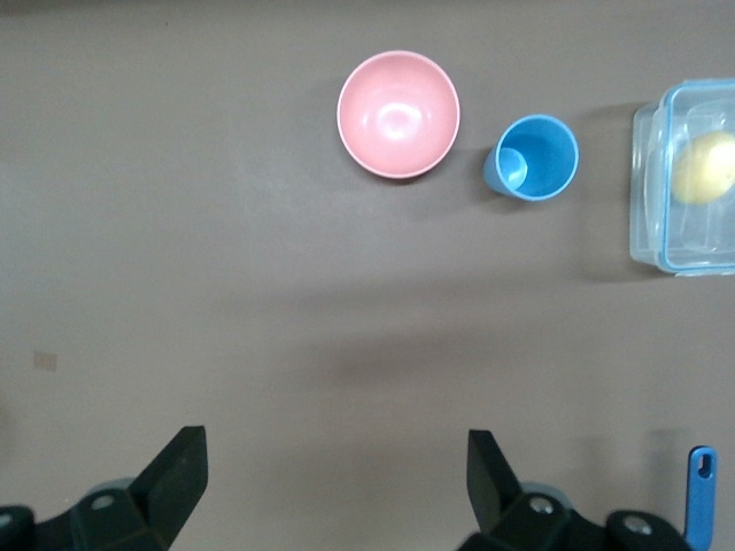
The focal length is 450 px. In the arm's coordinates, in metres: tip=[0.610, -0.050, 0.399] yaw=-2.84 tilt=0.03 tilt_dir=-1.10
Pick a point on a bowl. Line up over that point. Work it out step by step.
Bowl: pixel (399, 102)
Spot straight below the gripper: (360, 297)
Offset right in the picture ≈ 0.048 m
Offset up in the picture ≈ 0.234 m
Picture right, in the arm's axes = (cos(yaw), sin(yaw)) = (cos(-2.84), sin(-2.84)) = (-0.955, -0.297)
Picture up, in the arm's axes = (-sin(yaw), cos(yaw)) = (0.297, -0.955)
Move = offset right × picture right + offset up × picture up = 0.048 × (-0.955, -0.297) + 0.234 × (0.297, -0.955) = (0.024, -0.238) m
Goal = tip + move = (0.610, -0.050) + (0.024, -0.238) = (0.634, -0.288) m
Distance to move = √(0.024² + (-0.238)²) = 0.239 m
Lined up before the move (within 0.02 m)? 0.239 ≥ 0.02, so no
